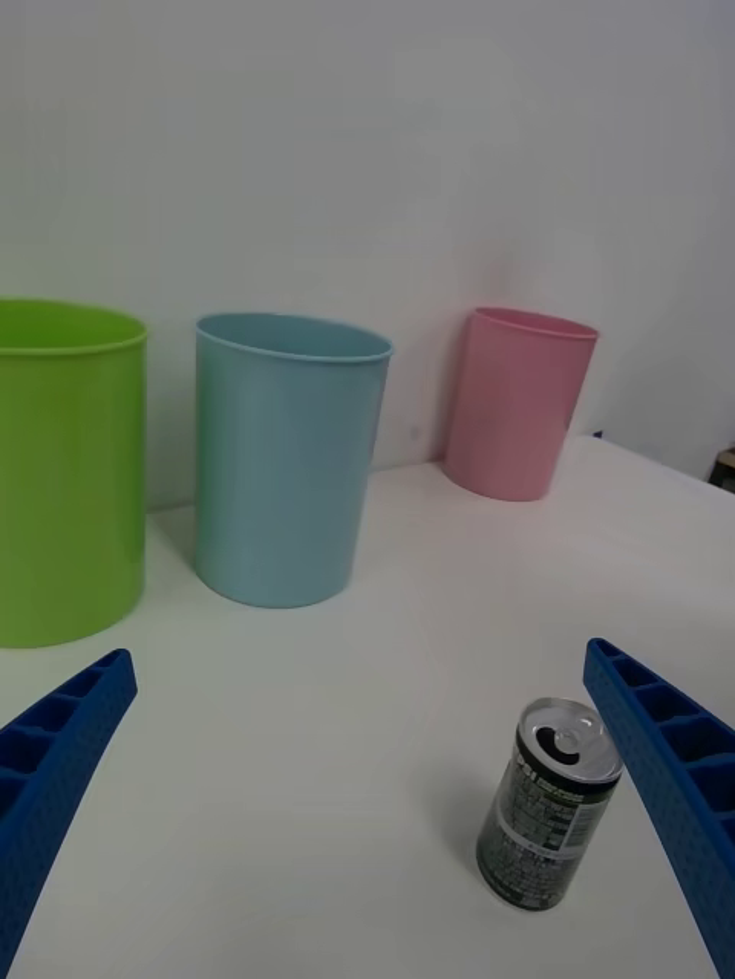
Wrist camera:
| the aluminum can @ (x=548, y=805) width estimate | 5.0 cm |
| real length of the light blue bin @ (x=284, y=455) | 27.0 cm |
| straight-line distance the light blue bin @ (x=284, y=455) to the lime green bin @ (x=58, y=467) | 15.4 cm |
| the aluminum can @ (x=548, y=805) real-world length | 11.2 cm |
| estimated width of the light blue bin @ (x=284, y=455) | 14.5 cm |
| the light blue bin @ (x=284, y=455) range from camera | 45.7 cm |
